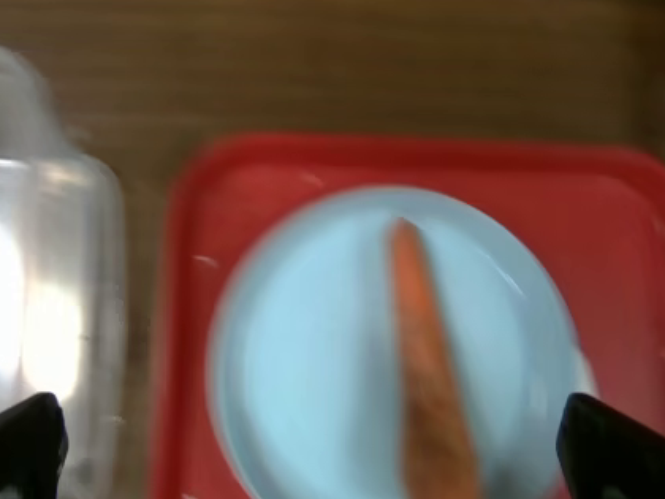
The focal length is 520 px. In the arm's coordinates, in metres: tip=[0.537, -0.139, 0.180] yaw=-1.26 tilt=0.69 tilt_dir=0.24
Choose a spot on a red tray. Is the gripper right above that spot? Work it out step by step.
Red tray: pixel (594, 205)
Spot straight below the gripper: (292, 379)
Offset right in the picture ≈ 0.178 m
Offset up in the picture ≈ 0.102 m
Picture right, in the arm's axes = (cos(yaw), sin(yaw)) = (cos(-1.26), sin(-1.26)) = (0.306, -0.952)
Picture up, in the arm's axes = (-sin(yaw), cos(yaw)) = (0.952, 0.306)
Move = offset right · picture right + offset up · picture up = 0.178 · (0.306, -0.952) + 0.102 · (0.952, 0.306) = (0.152, -0.138) m
New position = tip + move = (0.537, -0.139) + (0.152, -0.138) = (0.689, -0.277) m
Length of the move = √(0.152² + (-0.138)²) = 0.205 m
Lined up (within 0.02 m)? 0.205 ≥ 0.02, so no
